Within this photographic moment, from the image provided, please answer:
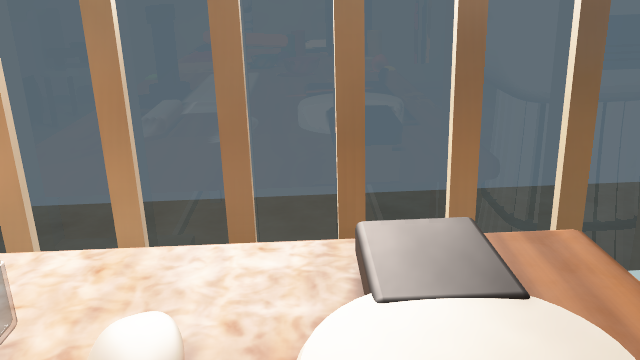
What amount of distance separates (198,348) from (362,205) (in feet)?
1.156

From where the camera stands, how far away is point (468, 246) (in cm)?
50.3

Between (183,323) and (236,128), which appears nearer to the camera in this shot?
(183,323)

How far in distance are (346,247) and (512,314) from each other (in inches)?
9.67

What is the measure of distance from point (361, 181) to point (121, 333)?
0.396 m

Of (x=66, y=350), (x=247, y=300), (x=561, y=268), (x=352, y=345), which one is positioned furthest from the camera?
(x=561, y=268)

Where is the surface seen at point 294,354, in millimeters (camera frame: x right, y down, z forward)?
(-20, 135, 442)

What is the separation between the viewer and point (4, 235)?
0.751 meters

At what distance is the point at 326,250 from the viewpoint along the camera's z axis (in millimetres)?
614

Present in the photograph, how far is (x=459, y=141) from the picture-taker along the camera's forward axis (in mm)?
731

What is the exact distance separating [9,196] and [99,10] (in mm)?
270

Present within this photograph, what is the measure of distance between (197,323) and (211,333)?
0.070 feet

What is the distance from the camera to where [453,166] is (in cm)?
74.1

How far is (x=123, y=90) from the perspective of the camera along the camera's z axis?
0.697m

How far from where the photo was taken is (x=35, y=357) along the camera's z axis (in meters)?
0.448

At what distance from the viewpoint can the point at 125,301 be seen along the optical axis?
20.69 inches

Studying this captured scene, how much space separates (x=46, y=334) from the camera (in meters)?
0.478

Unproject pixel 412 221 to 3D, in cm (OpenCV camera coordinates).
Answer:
(9.1, 4.1, 56.0)

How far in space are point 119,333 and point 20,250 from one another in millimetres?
420

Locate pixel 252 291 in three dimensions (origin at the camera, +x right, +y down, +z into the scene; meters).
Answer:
(-0.063, 0.105, 0.536)

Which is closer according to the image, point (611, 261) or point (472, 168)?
point (611, 261)

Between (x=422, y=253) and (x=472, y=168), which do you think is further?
(x=472, y=168)

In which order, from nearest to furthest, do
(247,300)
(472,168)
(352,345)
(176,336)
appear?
(352,345) → (176,336) → (247,300) → (472,168)
